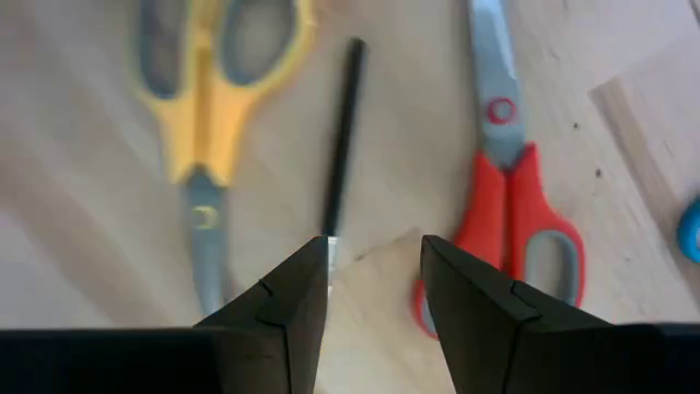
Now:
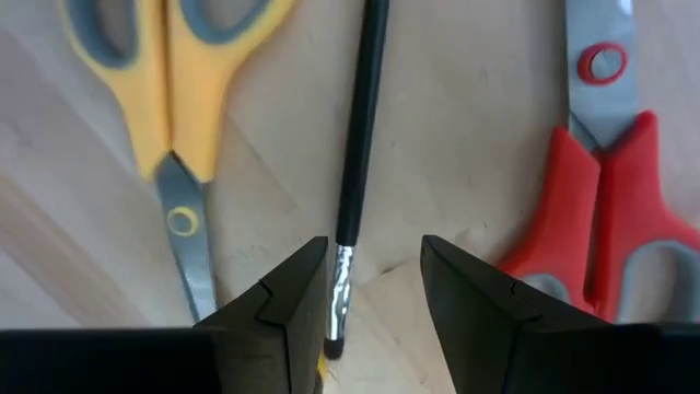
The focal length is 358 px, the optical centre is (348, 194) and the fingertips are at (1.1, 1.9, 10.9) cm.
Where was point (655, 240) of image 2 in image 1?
[544, 229]
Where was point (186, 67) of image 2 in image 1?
[217, 101]
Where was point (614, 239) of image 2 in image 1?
[517, 230]
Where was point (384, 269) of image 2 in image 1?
[357, 256]
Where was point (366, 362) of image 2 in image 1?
[342, 336]
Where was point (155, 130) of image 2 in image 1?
[187, 147]
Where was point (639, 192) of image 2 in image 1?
[531, 196]
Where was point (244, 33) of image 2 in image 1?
[261, 79]
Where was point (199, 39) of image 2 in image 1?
[229, 82]
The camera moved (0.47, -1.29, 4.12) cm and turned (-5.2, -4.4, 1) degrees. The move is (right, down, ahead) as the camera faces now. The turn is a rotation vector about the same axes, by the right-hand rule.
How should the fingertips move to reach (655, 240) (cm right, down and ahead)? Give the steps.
In image 1: (544, 229)
Lens distortion: small
With the camera's turn undone = (544, 229) rotated by (5.2, 4.4, -1) degrees = (581, 193)
Parallax in x = 581 − 655 = -74 px
Pixels from centre = 581 − 348 = 233 px
Depth = (focal length × move right − pixels from centre × move ahead) ÷ parallax = (358 × 0.47 − 233 × 4.12) ÷ (-74) = (168.26 − 959.96) ÷ (-74) = -791.7 ÷ (-74) = 10.7 cm
Right of the camera ≈ 9.4 cm
Down from the camera ≈ 1.4 cm
From the fingertips = (right, down, depth) − fingertips = (9.4, 1.4, 10.7) − (1.1, 1.9, 10.9) = (8.3, -0.5, -0.2) cm
Would the fingertips close on that exact spot? no
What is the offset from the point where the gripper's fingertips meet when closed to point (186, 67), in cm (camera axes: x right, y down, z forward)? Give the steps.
In image 1: (217, 101)
Lens distortion: small
With the camera's turn undone = (217, 101) rotated by (5.2, 4.4, -1) degrees = (242, 70)
Parallax in x = 242 − 186 = 56 px
Pixels from centre = 242 − 348 = -106 px
Depth = (focal length × move right − pixels from centre × move ahead) ÷ parallax = (358 × 0.47 − (-106) × 4.12) ÷ 56 = (168.26 − (-436.72)) ÷ 56 = 604.98 ÷ 56 = 10.8 cm
Right of the camera = (x − centre x) × depth ÷ focal length = (186 − 348) × 10.8 ÷ 358 = -4.9 cm
Down from the camera = (y − centre y) × depth ÷ focal length = (67 − 194) × 10.8 ÷ 358 = -3.8 cm
From the fingertips = (right, down, depth) − fingertips = (-4.9, -3.8, 10.8) − (1.1, 1.9, 10.9) = (-6.0, -5.7, -0.1) cm
Would the fingertips close on that exact spot? no
